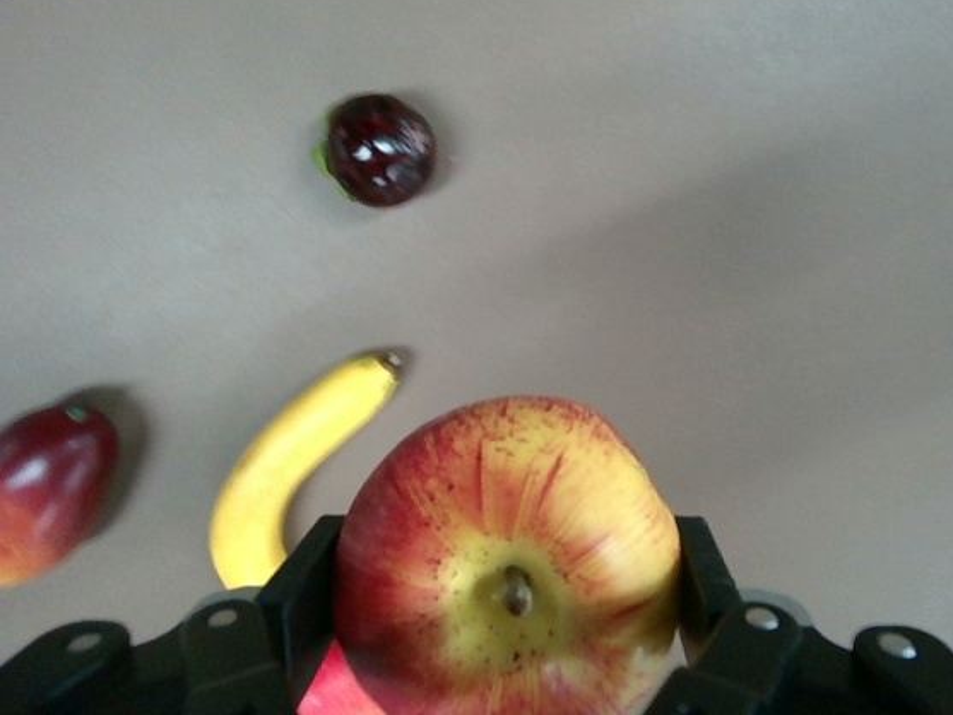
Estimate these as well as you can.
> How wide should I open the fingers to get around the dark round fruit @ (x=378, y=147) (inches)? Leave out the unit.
2.3
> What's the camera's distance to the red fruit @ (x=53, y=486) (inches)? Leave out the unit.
14.2
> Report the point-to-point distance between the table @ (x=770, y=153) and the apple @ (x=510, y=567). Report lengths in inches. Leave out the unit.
14.0
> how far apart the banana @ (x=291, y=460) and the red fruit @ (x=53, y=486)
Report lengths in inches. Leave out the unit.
4.9
